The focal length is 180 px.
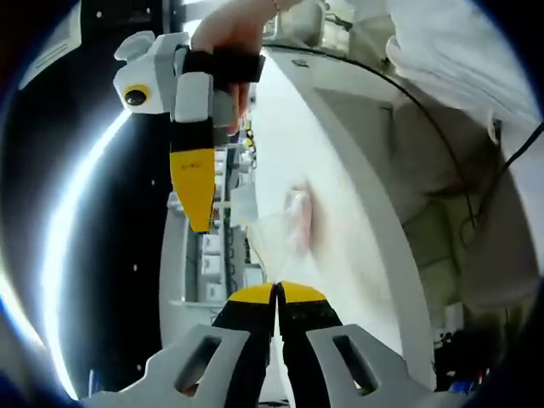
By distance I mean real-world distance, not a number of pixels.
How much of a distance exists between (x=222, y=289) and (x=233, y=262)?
1.896 ft

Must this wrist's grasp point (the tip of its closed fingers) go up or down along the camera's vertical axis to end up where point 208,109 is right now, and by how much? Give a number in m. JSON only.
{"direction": "up", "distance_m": 0.106}

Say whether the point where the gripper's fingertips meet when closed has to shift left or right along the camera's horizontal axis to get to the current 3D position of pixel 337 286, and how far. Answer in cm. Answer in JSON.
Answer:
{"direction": "right", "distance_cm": 6.1}

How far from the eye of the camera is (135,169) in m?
2.757

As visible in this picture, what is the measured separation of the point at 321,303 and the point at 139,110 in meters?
0.214

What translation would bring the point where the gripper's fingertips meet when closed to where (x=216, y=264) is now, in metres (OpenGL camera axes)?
(-0.855, -0.814, -2.297)

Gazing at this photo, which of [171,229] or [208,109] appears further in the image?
[171,229]

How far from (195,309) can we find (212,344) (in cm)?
326.7

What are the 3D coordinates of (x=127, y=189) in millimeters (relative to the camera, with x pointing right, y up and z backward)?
(-2769, 290, -2531)

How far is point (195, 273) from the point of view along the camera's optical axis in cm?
259.7

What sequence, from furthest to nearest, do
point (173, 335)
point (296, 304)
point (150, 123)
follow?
point (150, 123)
point (173, 335)
point (296, 304)

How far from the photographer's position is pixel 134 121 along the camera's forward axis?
2.583 m

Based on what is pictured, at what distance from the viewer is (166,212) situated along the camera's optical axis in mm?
3560

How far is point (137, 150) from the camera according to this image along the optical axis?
2.780 m

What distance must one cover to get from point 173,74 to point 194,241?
3.086m

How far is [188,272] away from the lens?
2.390 m

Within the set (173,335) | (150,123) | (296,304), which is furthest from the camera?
(150,123)

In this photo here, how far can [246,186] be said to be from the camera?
2016 millimetres

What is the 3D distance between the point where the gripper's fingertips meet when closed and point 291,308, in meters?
0.051

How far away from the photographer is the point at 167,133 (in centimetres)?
381.7

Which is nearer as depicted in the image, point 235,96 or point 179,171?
point 179,171

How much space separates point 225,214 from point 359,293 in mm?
3081

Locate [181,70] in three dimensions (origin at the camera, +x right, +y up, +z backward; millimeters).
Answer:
(-62, 90, -81)

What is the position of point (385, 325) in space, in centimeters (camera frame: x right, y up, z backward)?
(6.8, -7.4, -7.6)

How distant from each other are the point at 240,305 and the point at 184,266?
2745 mm

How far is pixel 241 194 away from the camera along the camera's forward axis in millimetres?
1981
